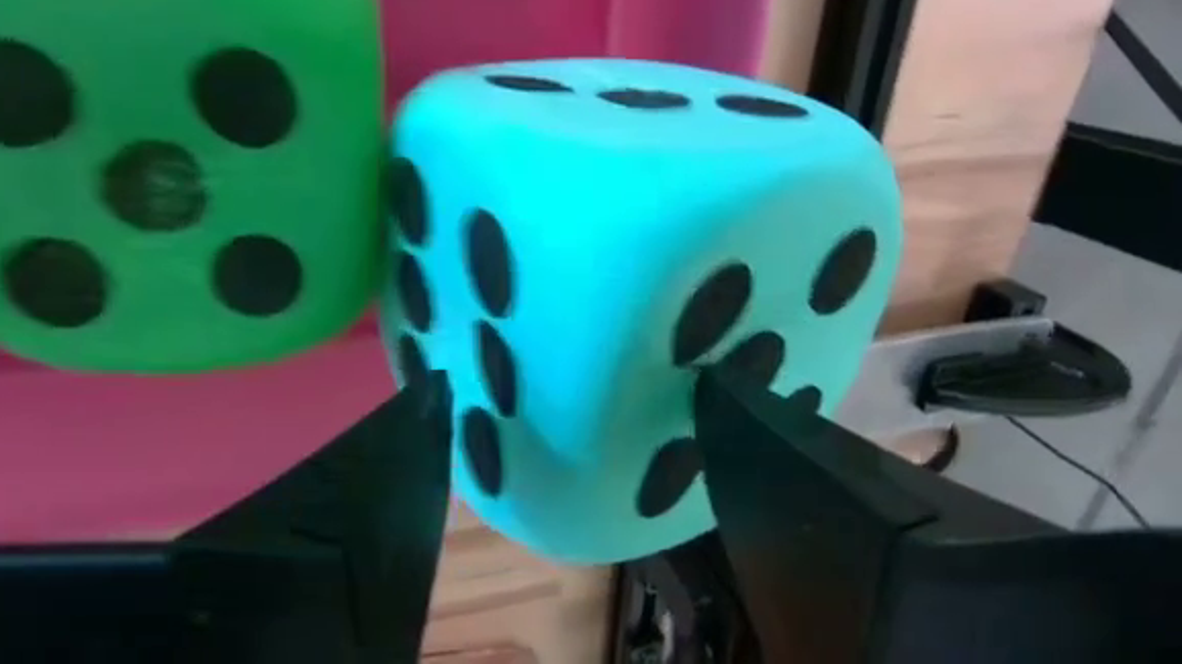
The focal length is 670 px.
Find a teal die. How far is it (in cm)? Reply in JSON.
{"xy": [647, 205], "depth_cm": 9.1}
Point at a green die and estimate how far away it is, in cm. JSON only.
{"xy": [129, 70], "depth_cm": 10.7}
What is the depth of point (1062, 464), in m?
1.91
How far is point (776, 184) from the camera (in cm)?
9.7
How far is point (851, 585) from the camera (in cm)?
6.6
